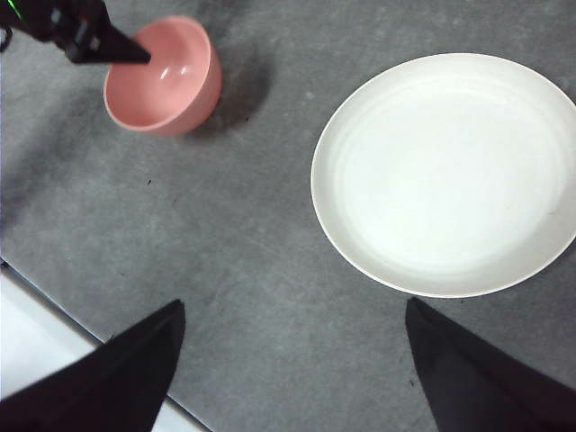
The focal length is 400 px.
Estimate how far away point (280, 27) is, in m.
0.446
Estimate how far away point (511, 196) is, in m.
0.302
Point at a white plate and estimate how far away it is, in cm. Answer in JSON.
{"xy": [445, 172], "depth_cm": 32.6}
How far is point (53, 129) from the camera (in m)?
0.508
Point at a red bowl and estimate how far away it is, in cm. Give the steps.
Location: (166, 76)
Edge pixels: (106, 75), (221, 75)
Size in the image = 221 - 106 = 115 px
Real size ≈ 11.7 cm
Depth = focal length × real size / size in the image = 400 × 11.7 / 115 = 40.7 cm
